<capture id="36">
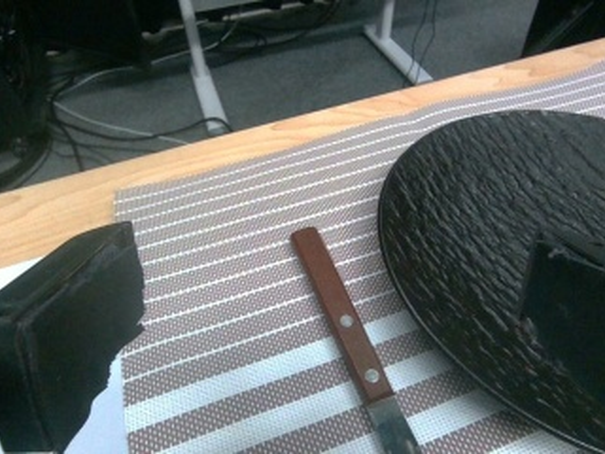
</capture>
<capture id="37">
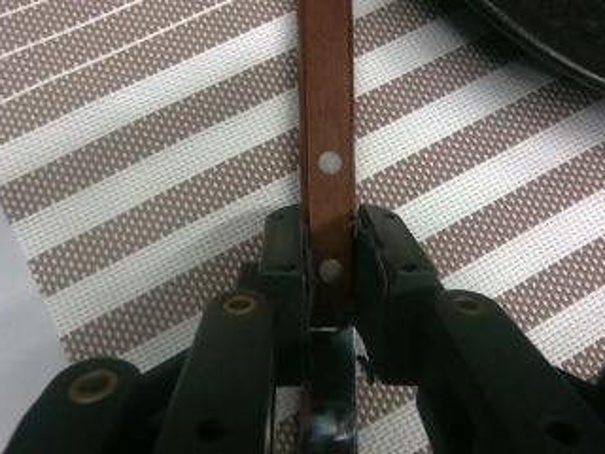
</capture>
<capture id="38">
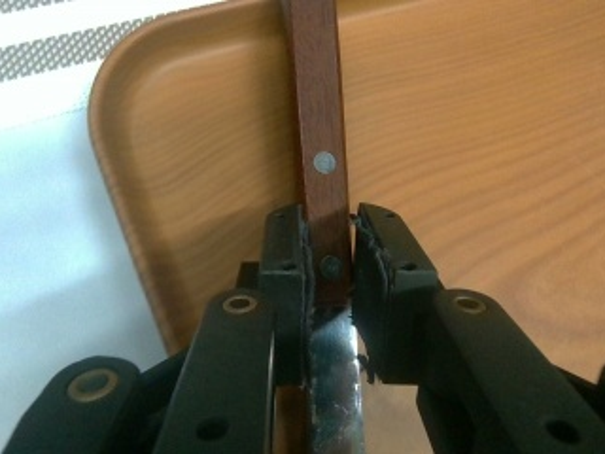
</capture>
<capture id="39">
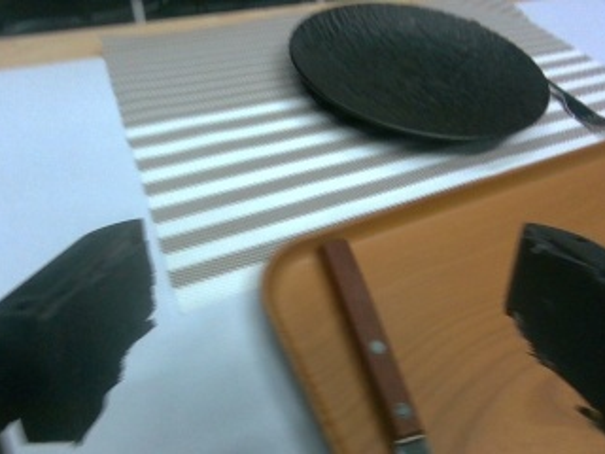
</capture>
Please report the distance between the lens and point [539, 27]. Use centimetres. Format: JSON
{"value_cm": 45.7}
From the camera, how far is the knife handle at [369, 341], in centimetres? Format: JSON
{"value_cm": 18.3}
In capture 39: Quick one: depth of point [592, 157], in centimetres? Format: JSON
{"value_cm": 29.6}
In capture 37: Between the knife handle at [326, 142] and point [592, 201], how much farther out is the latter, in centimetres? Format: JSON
{"value_cm": 2.1}
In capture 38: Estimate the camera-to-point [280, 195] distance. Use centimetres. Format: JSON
{"value_cm": 12.4}
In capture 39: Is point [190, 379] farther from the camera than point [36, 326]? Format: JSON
{"value": true}
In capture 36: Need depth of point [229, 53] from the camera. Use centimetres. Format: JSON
{"value_cm": 175.3}
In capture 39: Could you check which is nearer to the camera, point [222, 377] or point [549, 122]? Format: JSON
{"value": "point [222, 377]"}
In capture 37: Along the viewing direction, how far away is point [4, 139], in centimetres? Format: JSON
{"value_cm": 11.4}
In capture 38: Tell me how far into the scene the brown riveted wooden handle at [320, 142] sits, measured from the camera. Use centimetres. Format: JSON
{"value_cm": 8.9}
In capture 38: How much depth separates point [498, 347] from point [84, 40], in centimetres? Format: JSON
{"value_cm": 6.6}
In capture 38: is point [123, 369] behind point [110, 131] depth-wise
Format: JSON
{"value": false}
